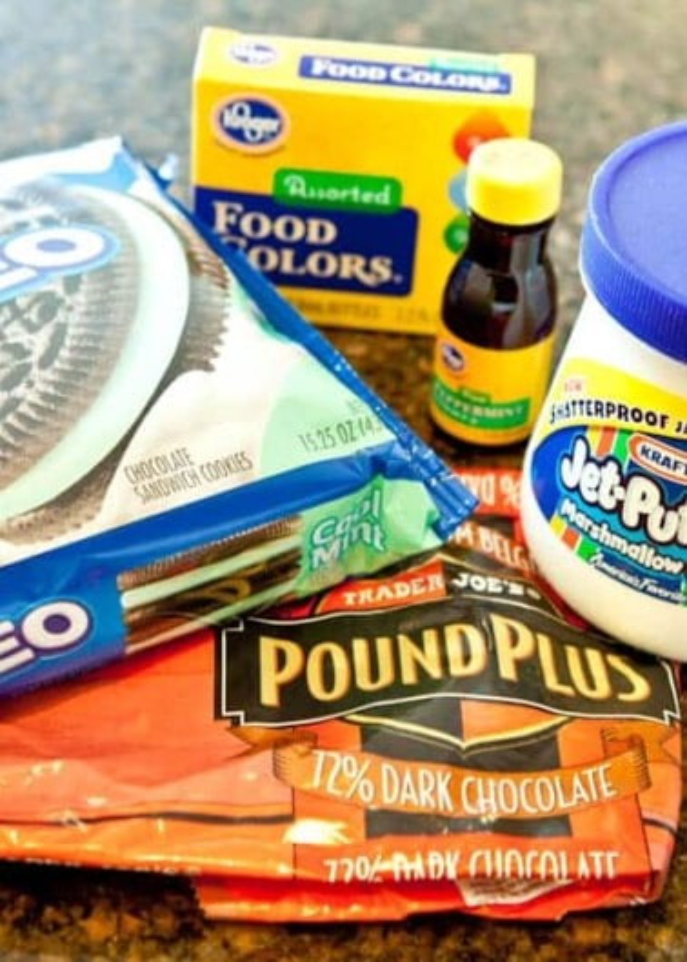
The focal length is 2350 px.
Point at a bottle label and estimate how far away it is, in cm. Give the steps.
Position in the image: (487, 388)
Opposite edges: (431, 391), (546, 386)
Apparent size = sqrt((546 - 431)^2 + (391 - 386)^2) = 115 px
True size: about 3.1 cm
Distance = focal length * true size / apparent size = 2350 * 3.1 / 115 = 63.3 cm
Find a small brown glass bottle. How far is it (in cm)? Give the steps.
Position in the image: (500, 299)
Opposite edges: (482, 444), (522, 139)
Apparent size = sqrt((522 - 482)^2 + (444 - 139)^2) = 308 px
True size: about 8.1 cm
Distance = focal length * true size / apparent size = 2350 * 8.1 / 308 = 61.8 cm
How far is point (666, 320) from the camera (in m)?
0.531
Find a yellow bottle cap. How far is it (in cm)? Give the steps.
Position in the image: (515, 180)
Opposite edges: (467, 179), (560, 184)
Apparent size = sqrt((560 - 467)^2 + (184 - 179)^2) = 93 px
True size: about 2.4 cm
Distance = focal length * true size / apparent size = 2350 * 2.4 / 93 = 60.6 cm
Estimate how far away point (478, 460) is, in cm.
64.1
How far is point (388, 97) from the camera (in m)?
0.639
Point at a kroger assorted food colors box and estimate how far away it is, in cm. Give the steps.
Position in the image: (348, 166)
Opposite edges: (191, 151), (526, 133)
Apparent size = sqrt((526 - 191)^2 + (151 - 133)^2) = 335 px
True size: about 9.2 cm
Distance = focal length * true size / apparent size = 2350 * 9.2 / 335 = 64.5 cm
